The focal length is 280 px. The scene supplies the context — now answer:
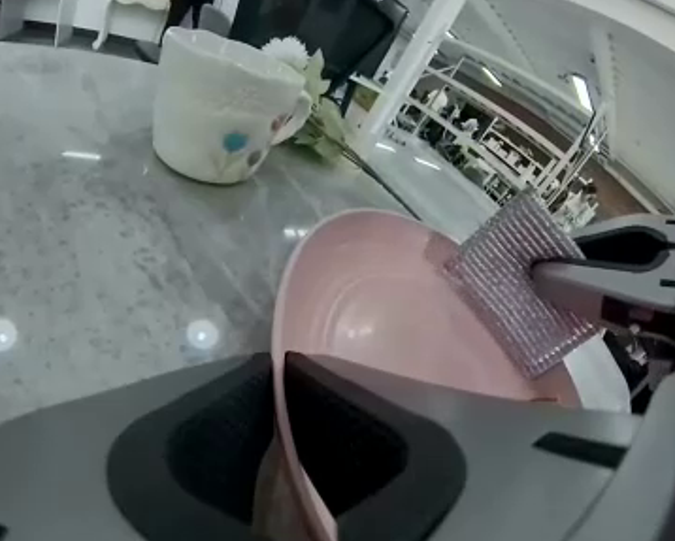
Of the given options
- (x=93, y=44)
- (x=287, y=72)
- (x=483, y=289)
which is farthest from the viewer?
(x=93, y=44)

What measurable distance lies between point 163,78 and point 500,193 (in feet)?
11.432

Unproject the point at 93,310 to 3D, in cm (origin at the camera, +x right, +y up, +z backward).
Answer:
(-9.9, -2.1, -9.3)

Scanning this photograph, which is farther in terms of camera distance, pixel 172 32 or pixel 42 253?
pixel 172 32

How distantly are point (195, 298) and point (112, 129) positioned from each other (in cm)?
16.4

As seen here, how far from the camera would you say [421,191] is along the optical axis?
0.425m

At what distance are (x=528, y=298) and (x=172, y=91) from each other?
0.283 meters

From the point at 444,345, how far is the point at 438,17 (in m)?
3.634

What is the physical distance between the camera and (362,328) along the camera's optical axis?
0.167 meters

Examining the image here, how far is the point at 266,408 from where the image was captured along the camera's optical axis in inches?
4.09

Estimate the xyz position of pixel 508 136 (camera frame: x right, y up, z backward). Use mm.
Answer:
(1982, 1399, -2851)

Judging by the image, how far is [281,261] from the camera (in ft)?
0.575

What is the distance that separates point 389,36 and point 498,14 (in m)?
3.847

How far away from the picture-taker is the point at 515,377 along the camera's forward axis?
20.5 cm

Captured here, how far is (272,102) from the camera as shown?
0.149 metres

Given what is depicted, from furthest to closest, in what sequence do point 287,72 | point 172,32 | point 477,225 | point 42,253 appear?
point 477,225 > point 287,72 > point 172,32 > point 42,253

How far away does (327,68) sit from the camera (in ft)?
2.277

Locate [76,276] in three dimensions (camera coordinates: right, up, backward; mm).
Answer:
(-114, -8, -95)

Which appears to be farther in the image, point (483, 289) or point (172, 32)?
point (483, 289)

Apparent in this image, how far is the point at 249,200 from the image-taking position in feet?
0.640

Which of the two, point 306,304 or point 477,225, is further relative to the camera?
point 477,225

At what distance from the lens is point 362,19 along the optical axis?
0.565 meters

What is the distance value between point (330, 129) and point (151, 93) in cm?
20.3
